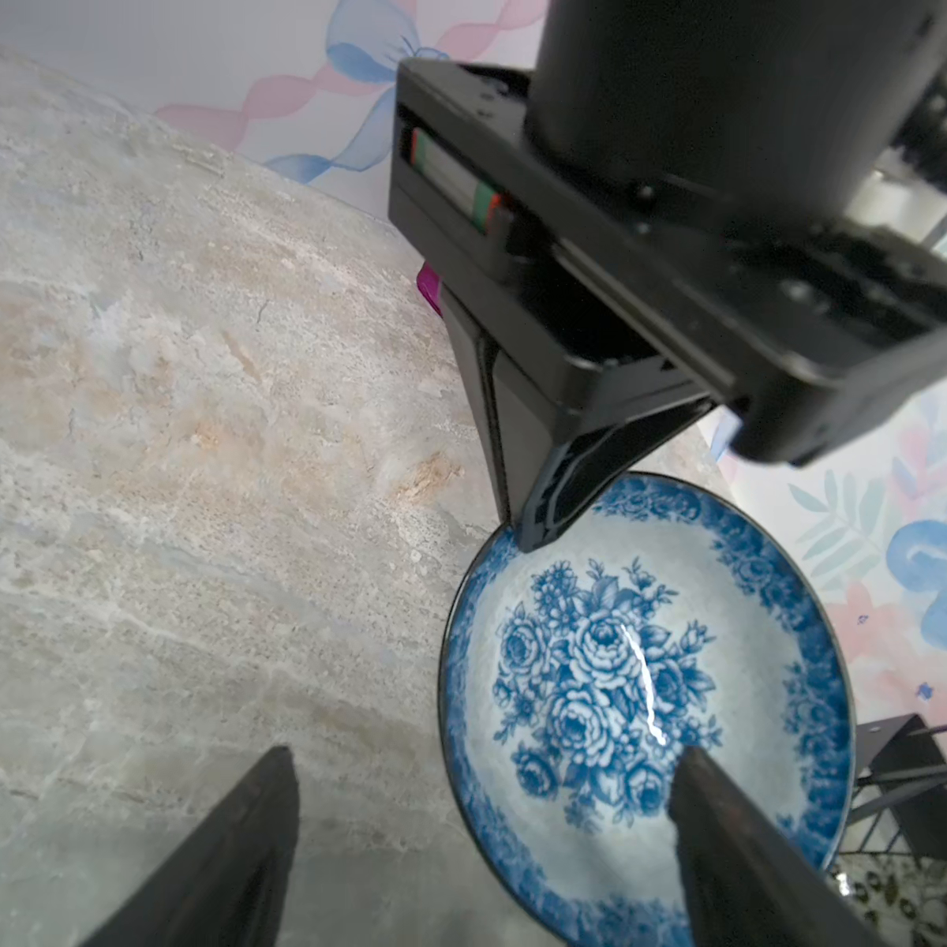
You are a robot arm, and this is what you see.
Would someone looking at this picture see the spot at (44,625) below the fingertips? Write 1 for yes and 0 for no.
0.

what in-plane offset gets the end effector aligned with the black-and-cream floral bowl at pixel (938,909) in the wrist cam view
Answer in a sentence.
That's 215 mm right and 200 mm down.

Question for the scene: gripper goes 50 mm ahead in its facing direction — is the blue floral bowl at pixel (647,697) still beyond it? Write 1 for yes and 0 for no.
1

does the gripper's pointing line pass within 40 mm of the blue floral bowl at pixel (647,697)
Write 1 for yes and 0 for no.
0

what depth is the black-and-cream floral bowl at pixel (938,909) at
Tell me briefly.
Around 255 mm.

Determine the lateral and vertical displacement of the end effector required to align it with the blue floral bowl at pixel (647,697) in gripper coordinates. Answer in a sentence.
You'd move 50 mm right and 49 mm down.

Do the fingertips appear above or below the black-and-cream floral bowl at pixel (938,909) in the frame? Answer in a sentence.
In the frame, the fingertips are above the black-and-cream floral bowl at pixel (938,909).

